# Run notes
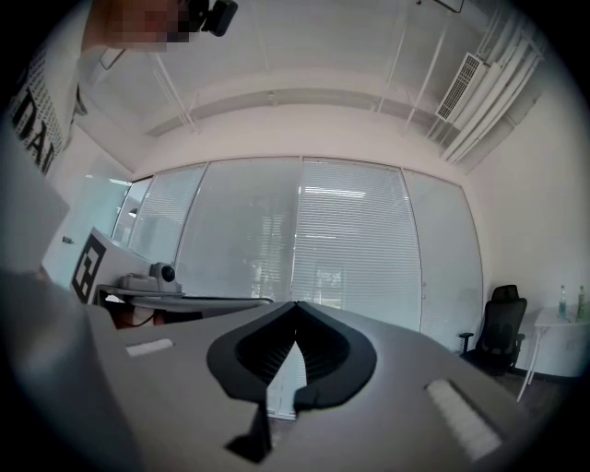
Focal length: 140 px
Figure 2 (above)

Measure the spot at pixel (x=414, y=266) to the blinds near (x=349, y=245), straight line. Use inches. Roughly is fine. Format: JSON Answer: {"value_in": 25}
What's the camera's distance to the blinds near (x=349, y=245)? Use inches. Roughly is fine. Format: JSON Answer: {"value_in": 43}
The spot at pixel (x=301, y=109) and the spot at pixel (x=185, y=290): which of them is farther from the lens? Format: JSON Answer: {"value": "spot at pixel (x=301, y=109)"}
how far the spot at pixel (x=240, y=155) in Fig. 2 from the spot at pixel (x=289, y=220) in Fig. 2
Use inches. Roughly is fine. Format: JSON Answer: {"value_in": 39}
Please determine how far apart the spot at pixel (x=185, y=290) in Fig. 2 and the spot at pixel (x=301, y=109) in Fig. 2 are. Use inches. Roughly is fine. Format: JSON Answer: {"value_in": 104}
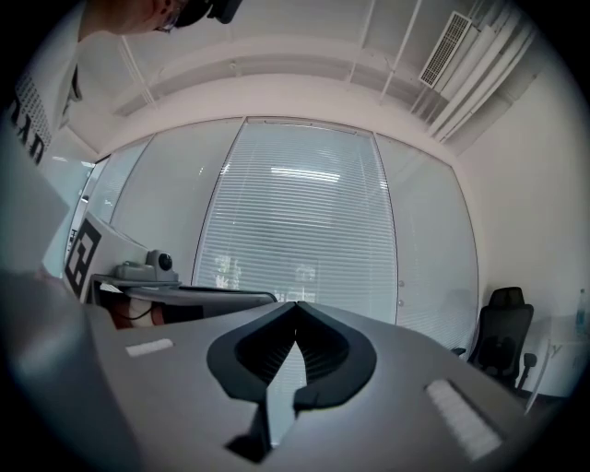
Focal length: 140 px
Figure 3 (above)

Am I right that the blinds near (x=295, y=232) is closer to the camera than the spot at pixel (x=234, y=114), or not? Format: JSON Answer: {"value": true}
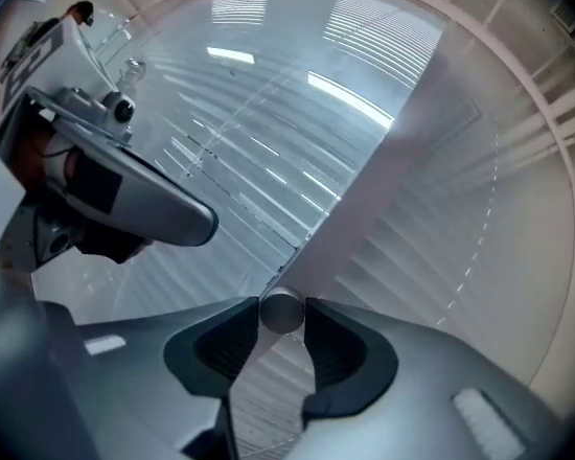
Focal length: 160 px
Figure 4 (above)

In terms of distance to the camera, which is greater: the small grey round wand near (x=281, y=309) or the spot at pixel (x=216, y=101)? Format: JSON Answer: {"value": "spot at pixel (x=216, y=101)"}
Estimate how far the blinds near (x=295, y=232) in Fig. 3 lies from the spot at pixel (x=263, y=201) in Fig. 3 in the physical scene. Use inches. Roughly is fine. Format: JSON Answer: {"value_in": 10}
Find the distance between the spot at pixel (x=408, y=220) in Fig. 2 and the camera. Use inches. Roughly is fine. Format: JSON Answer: {"value_in": 44}
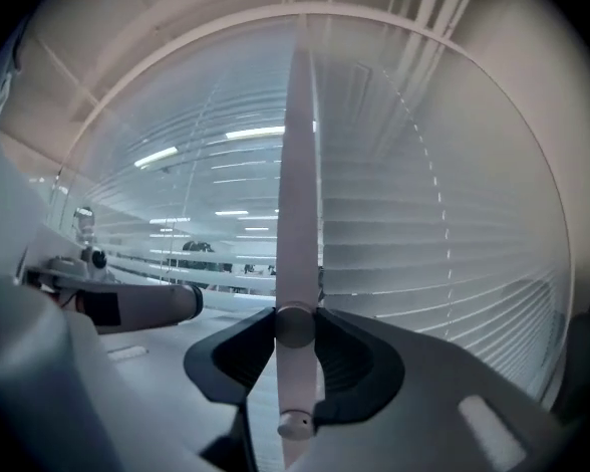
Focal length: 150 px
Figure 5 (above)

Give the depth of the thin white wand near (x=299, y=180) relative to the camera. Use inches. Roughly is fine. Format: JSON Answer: {"value_in": 5}
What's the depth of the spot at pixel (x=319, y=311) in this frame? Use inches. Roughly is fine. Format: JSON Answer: {"value_in": 4}
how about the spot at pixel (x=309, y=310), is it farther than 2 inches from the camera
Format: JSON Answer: {"value": true}
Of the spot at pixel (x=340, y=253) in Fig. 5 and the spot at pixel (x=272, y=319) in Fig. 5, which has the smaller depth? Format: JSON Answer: {"value": "spot at pixel (x=272, y=319) in Fig. 5"}
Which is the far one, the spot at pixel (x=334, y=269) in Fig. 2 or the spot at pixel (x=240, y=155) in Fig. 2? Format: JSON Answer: {"value": "spot at pixel (x=240, y=155) in Fig. 2"}
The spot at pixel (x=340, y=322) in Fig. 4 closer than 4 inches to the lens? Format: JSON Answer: {"value": true}
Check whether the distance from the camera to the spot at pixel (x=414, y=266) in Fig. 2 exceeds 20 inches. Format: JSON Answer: {"value": true}
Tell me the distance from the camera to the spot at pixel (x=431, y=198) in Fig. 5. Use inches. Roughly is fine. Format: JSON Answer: {"value_in": 6}
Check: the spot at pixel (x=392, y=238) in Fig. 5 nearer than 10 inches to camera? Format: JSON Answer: {"value": true}
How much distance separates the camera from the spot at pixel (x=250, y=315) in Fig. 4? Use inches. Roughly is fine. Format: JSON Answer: {"value_in": 4}
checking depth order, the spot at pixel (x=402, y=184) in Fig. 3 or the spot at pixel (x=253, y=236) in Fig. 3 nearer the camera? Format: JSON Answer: {"value": "spot at pixel (x=253, y=236) in Fig. 3"}
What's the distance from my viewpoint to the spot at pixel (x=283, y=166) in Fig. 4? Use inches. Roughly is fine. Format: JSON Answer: {"value_in": 7}
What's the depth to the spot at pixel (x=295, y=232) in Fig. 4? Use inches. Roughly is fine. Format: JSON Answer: {"value_in": 6}
